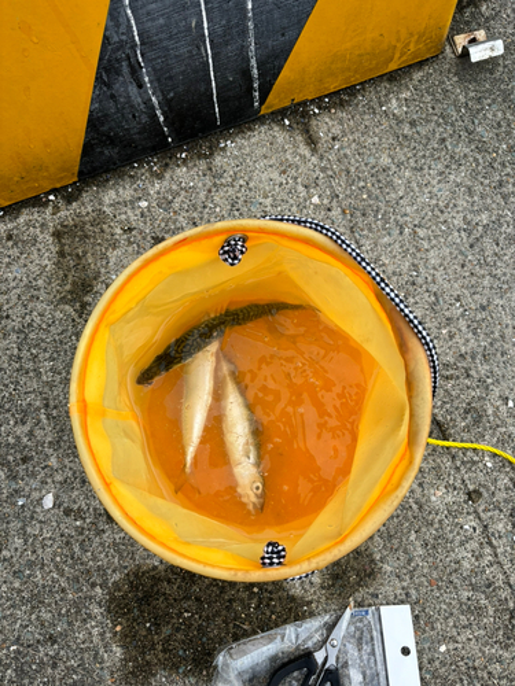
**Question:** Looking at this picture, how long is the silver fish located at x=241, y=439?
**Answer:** 10.7 centimetres

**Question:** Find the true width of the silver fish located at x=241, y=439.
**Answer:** 2.1 centimetres

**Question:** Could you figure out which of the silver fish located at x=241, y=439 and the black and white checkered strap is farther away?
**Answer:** the silver fish

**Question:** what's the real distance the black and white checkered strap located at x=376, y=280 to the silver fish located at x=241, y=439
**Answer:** 15.4 centimetres

